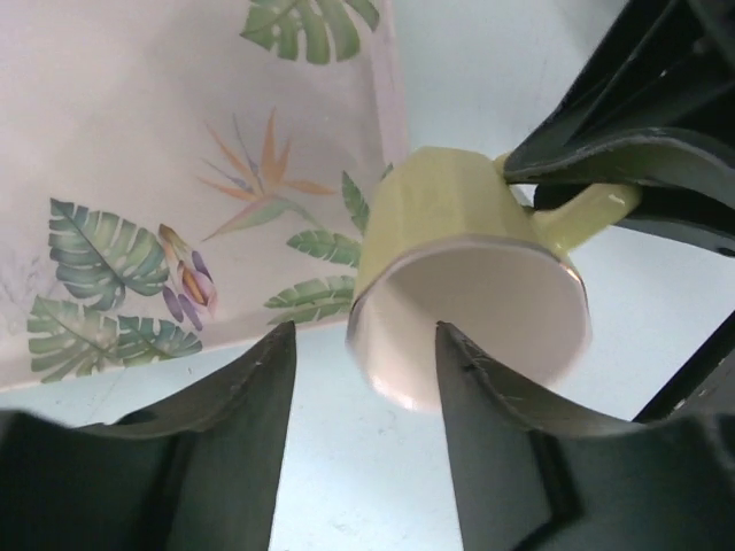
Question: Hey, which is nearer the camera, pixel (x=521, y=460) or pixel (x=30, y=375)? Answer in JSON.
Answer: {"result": "pixel (x=521, y=460)"}

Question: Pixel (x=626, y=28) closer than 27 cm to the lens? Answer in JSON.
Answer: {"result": true}

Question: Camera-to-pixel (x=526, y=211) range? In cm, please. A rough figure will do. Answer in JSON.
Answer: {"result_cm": 16}

